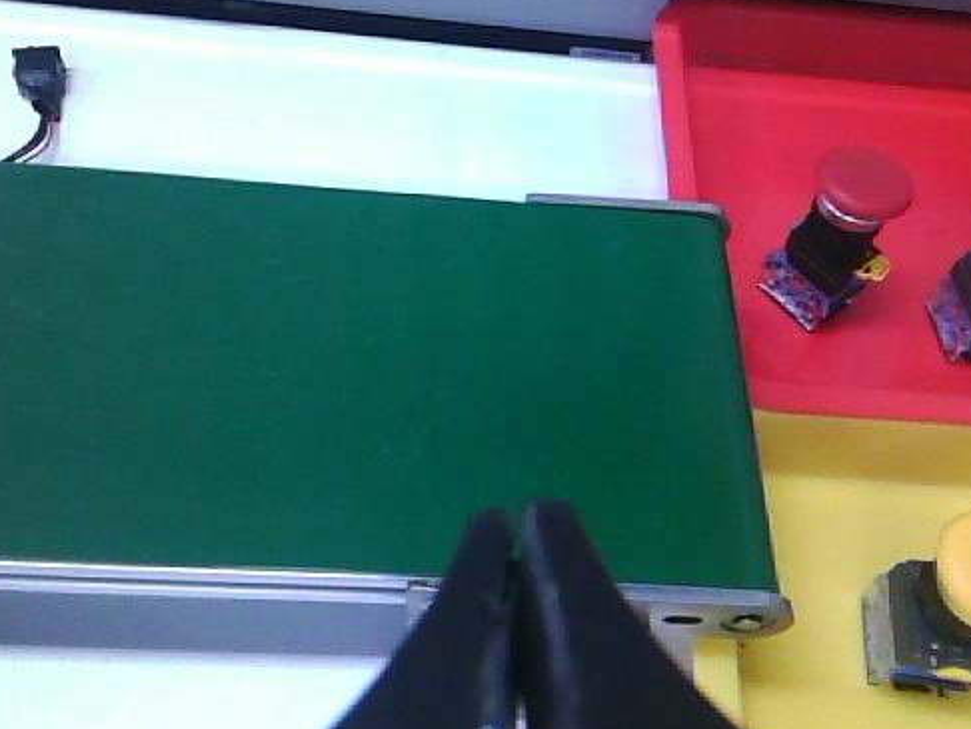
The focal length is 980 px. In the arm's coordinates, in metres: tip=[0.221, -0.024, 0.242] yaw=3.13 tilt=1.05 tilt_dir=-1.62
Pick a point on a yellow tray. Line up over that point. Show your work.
Yellow tray: pixel (866, 492)
Where the gripper would land: below the image
Offset right in the image ≈ 0.145 m
Offset up in the image ≈ 0.141 m
Image right, in the arm's axes = (cos(yaw), sin(yaw)) = (cos(3.13), sin(3.13)) = (-1.000, 0.012)
Image up, in the arm's axes = (-sin(yaw), cos(yaw)) = (-0.012, -1.000)
Move = offset right · image right + offset up · image up = 0.145 · (-1.000, 0.012) + 0.141 · (-0.012, -1.000) = (-0.147, -0.139) m
New position = tip + move = (0.221, -0.024) + (-0.147, -0.139) = (0.074, -0.163) m
Distance to move = √((-0.147)² + (-0.139)²) = 0.202 m
Lined up before the move (within 0.02 m)? 0.202 ≥ 0.02, so no
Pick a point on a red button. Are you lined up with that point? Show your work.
Red button: pixel (866, 182)
Where the gripper would land: below the image
Offset right in the image ≈ 0.141 m
Offset up in the image ≈ 0.233 m
Image right, in the arm's axes = (cos(yaw), sin(yaw)) = (cos(3.13), sin(3.13)) = (-1.000, 0.012)
Image up, in the arm's axes = (-sin(yaw), cos(yaw)) = (-0.012, -1.000)
Move = offset right · image right + offset up · image up = 0.141 · (-1.000, 0.012) + 0.233 · (-0.012, -1.000) = (-0.144, -0.231) m
New position = tip + move = (0.221, -0.024) + (-0.144, -0.231) = (0.077, -0.255) m
Distance to move = √((-0.144)² + (-0.231)²) = 0.272 m
Lined up (within 0.02 m)? 0.272 ≥ 0.02, so no
